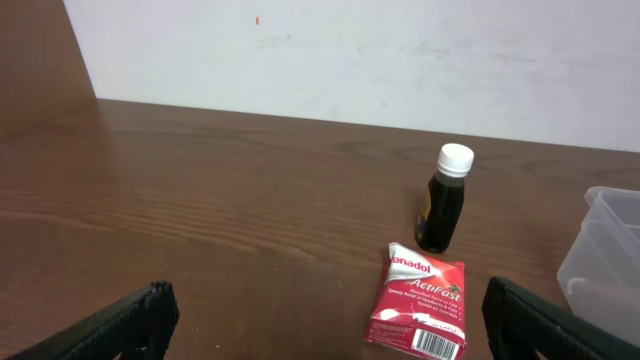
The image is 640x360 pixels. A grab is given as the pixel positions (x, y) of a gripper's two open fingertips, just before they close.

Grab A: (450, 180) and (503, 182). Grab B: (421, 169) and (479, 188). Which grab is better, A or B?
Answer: B

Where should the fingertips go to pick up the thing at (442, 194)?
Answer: [[422, 173], [476, 188]]

